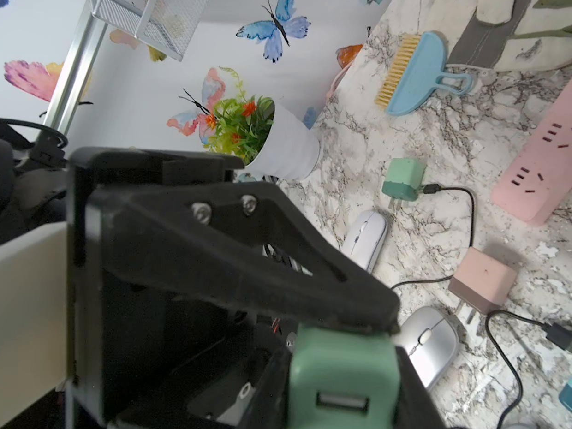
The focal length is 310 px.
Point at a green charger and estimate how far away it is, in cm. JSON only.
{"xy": [403, 179], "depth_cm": 37.8}
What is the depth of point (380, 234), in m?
0.391
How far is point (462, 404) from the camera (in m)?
0.276
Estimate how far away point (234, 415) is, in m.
0.116
